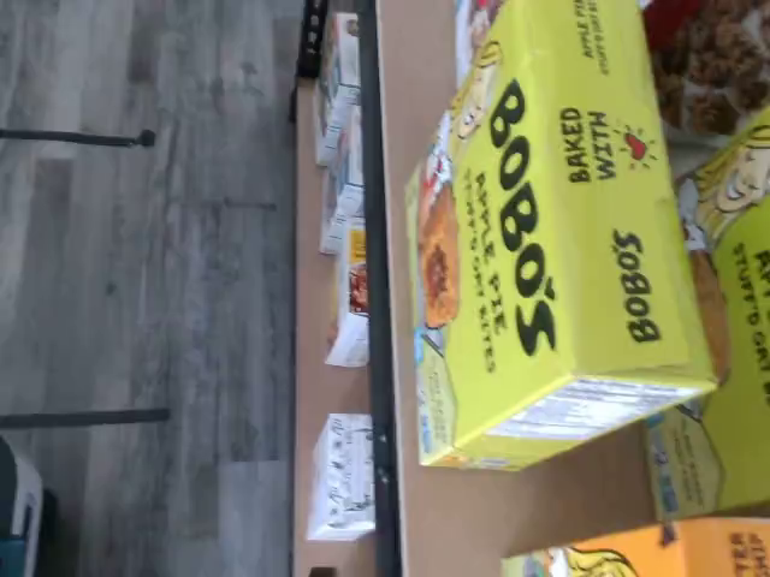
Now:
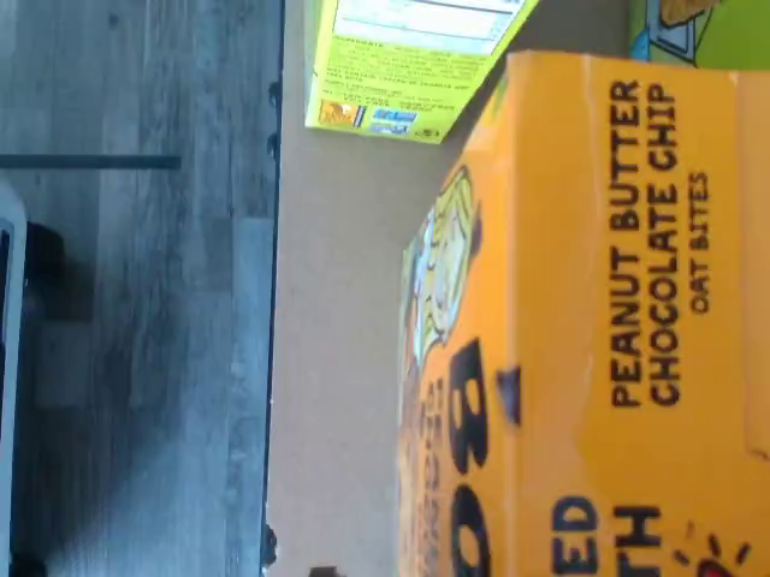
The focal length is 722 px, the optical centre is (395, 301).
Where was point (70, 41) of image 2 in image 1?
[68, 307]
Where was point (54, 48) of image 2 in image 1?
[52, 314]
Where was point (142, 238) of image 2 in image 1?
[130, 491]
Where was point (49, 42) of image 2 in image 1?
[48, 309]
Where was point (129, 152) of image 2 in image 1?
[120, 406]
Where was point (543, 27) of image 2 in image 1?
hidden
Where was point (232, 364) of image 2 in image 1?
out of view
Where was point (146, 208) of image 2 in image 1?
[134, 460]
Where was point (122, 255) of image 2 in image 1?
[109, 509]
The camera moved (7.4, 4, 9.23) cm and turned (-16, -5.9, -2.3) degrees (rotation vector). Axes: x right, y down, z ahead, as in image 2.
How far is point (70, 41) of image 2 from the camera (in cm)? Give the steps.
In image 1: (68, 307)
Lens distortion: small
Without the rotation = (68, 307) rotated by (16, 5.9, 2.3) degrees = (148, 92)
Disparity in x = 148 − 70 = 78 px
Pixels from centre = 148 − 395 = -247 px
Depth = (focal length × move right − pixels from centre × move ahead) / disparity = (722 × 7.4 − (-247) × 9.23) / 78 = (5342.8 − (-2279.81)) / 78 = 7622.61 / 78 = 97.7 cm
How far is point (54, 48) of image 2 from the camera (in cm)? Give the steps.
In image 1: (52, 314)
Lens distortion: small
Without the rotation = (52, 314) rotated by (16, 5.9, 2.3) degrees = (133, 99)
Disparity in x = 133 − 54 = 79 px
Pixels from centre = 133 − 395 = -262 px
Depth = (focal length × move right − pixels from centre × move ahead) / disparity = (722 × 7.4 − (-262) × 9.23) / 79 = (5342.8 − (-2418.26)) / 79 = 7761.06 / 79 = 98.2 cm
